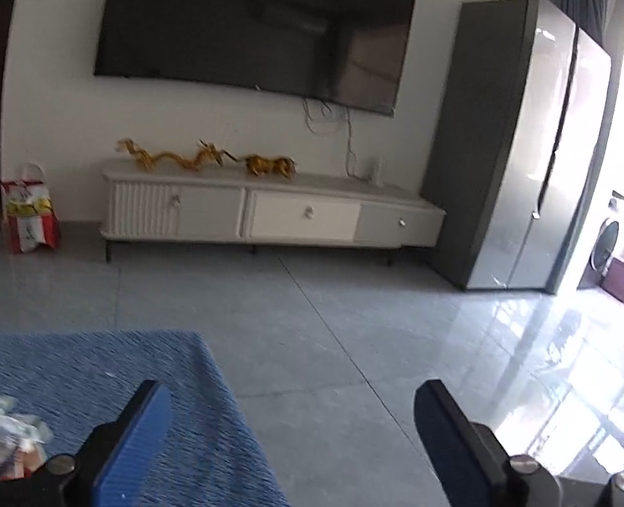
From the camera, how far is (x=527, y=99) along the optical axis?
172.4 cm

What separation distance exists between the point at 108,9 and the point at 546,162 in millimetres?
2380

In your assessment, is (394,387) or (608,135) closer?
(394,387)

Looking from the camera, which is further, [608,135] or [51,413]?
[608,135]

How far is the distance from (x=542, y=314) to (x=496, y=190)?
833 millimetres

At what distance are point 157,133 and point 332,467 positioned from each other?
5.205 feet

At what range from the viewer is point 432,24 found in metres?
2.00

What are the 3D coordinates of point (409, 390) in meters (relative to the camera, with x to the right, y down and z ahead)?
(0.332, 0.454, 1.242)

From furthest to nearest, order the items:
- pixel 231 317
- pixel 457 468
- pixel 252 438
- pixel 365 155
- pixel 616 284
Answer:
pixel 616 284 > pixel 365 155 > pixel 231 317 > pixel 252 438 > pixel 457 468

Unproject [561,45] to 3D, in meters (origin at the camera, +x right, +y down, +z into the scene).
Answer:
(1.411, -1.189, 1.672)

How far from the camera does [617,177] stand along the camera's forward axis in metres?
2.31

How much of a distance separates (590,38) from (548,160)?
35.96 inches

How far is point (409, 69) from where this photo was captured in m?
2.08

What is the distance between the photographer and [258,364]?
3.974ft

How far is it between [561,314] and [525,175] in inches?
38.30

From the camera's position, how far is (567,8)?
2039mm

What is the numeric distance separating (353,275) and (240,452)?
1682 mm

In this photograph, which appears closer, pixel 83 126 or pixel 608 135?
pixel 83 126

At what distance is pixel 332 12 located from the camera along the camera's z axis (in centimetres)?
173.3

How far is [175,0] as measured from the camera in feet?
4.73

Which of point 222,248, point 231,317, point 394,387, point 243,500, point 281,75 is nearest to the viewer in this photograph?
point 243,500

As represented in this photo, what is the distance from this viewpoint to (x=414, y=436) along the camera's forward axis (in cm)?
103.8

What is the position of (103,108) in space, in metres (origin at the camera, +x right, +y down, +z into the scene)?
(-0.959, -0.694, 1.568)
